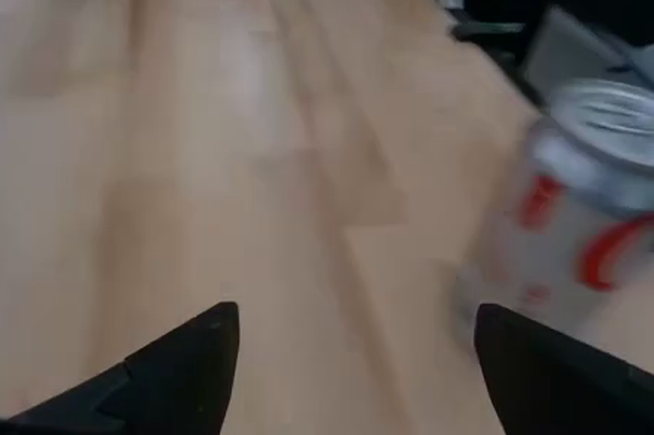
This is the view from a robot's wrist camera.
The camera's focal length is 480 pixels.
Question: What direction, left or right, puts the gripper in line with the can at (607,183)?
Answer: right

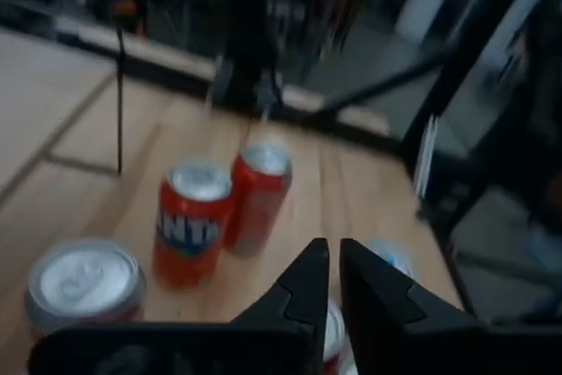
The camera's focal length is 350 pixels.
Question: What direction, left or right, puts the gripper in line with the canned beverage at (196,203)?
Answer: left

